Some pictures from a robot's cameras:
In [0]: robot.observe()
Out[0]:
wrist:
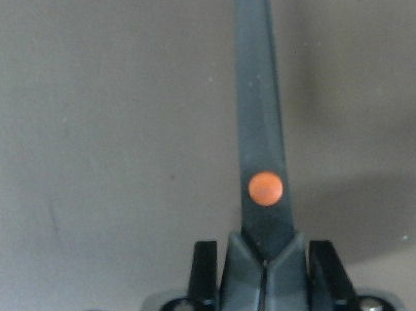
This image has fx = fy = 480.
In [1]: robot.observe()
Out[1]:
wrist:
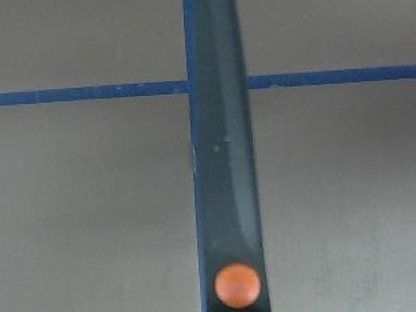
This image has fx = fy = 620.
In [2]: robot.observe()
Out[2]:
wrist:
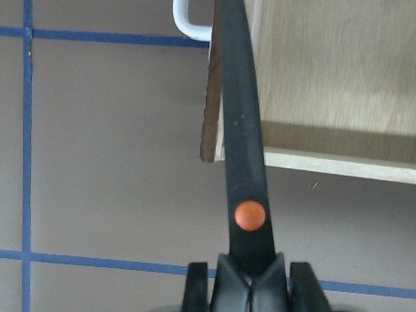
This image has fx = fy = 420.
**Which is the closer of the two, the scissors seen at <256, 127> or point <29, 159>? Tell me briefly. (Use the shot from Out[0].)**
The scissors seen at <256, 127>, I think.

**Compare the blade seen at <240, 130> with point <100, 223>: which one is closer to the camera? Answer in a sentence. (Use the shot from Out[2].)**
The blade seen at <240, 130> is closer to the camera.

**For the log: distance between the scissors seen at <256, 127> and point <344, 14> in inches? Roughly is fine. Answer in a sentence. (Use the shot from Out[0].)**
It comes to 2 inches.

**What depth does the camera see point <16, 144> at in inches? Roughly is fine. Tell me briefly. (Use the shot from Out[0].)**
About 6 inches.

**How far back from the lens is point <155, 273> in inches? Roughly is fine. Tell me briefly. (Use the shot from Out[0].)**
Roughly 7 inches.

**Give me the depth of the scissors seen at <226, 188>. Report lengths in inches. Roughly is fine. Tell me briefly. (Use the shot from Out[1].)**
About 6 inches.

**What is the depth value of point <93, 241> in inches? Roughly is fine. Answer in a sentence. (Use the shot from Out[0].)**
Its depth is about 7 inches.

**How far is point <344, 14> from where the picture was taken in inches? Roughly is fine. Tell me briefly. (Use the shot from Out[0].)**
Approximately 6 inches.

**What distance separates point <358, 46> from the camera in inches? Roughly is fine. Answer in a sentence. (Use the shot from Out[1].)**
It's about 19 inches away.

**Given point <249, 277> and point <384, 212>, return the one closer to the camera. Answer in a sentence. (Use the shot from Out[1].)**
That's point <249, 277>.

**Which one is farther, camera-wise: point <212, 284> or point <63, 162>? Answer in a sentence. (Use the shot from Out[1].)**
Point <63, 162> lies farther out.

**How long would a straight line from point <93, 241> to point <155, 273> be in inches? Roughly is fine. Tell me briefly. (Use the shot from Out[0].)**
approx 1 inch

